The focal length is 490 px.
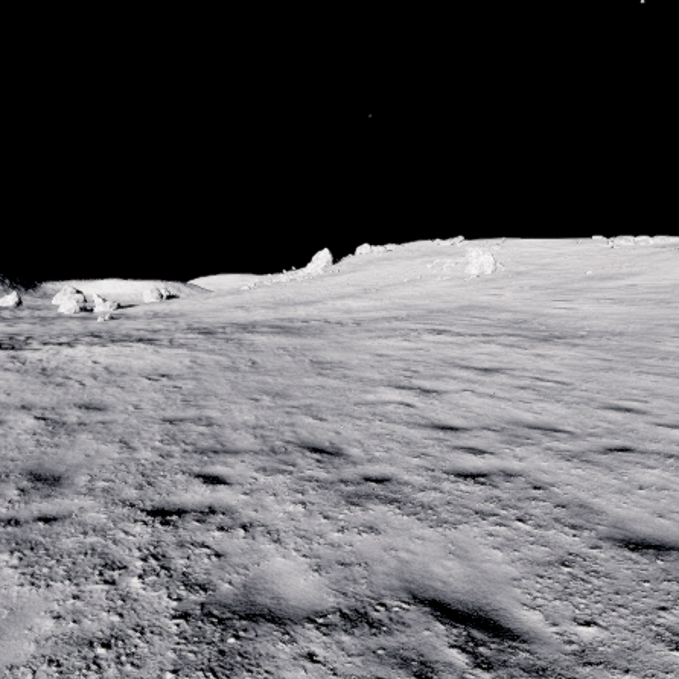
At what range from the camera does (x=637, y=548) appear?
17.4 ft

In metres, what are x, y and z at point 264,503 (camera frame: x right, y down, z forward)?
(-0.96, 2.04, 6.15)

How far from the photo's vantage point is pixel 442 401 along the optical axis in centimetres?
1120

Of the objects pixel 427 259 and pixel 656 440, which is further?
pixel 427 259

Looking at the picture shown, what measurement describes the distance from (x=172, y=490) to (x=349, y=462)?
2621 mm

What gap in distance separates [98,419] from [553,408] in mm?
9398

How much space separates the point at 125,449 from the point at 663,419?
32.4ft

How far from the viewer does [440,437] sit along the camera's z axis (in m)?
8.74

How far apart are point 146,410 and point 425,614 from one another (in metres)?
8.02

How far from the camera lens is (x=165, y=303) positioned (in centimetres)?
5836

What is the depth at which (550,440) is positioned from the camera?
8.63 metres

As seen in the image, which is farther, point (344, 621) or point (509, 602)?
point (509, 602)

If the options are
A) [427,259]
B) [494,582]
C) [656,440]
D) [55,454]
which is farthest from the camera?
[427,259]

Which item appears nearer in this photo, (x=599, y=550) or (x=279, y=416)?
(x=599, y=550)

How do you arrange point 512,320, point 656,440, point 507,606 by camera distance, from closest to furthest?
point 507,606 → point 656,440 → point 512,320

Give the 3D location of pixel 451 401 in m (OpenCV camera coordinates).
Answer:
(2.45, 1.36, 11.19)

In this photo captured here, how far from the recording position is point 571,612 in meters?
4.27

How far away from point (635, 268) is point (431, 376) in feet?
102

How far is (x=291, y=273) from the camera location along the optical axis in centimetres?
6330

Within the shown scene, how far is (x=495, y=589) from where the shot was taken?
4537mm

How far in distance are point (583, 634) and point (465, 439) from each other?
4688 millimetres

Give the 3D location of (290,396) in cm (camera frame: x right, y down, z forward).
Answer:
(-122, 136, 1167)

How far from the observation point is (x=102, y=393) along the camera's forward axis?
12.0 m
